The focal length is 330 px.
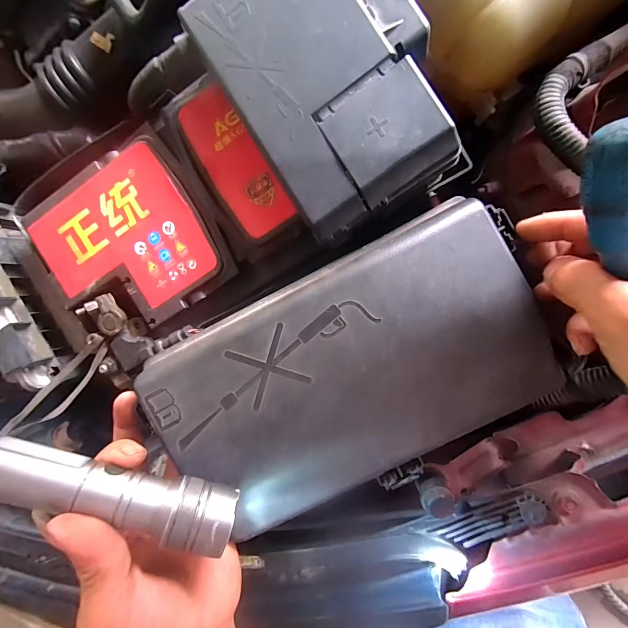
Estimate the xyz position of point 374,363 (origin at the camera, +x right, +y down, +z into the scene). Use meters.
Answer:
(0.037, 0.031, 0.206)

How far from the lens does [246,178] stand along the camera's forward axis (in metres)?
0.25

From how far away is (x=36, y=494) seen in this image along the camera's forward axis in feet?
0.56

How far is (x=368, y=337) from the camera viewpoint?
20.4cm

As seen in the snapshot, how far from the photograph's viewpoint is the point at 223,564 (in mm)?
225

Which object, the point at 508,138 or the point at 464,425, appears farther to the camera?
the point at 508,138

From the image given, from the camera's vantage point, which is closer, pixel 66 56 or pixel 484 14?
pixel 484 14

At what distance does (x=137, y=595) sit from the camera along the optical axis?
0.575 ft

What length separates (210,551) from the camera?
0.595 ft

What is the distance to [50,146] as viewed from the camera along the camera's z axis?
12.93 inches

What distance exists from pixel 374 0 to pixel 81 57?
28.1 cm

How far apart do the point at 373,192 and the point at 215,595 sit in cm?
27.5

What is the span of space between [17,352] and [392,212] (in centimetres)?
33.3

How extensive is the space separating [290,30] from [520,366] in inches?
10.28

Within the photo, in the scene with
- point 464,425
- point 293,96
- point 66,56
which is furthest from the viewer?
point 66,56

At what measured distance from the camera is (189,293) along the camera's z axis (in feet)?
0.88

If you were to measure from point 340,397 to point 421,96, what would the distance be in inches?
7.34

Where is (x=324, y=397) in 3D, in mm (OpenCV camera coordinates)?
(6, 52, 208)

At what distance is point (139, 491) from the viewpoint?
0.596 feet

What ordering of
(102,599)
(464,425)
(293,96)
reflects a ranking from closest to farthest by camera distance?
(102,599), (293,96), (464,425)

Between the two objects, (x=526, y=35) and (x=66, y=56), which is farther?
(x=66, y=56)

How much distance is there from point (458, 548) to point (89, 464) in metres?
0.26

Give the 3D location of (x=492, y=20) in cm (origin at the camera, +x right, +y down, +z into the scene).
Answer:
(11.5, -18.9, 21.0)
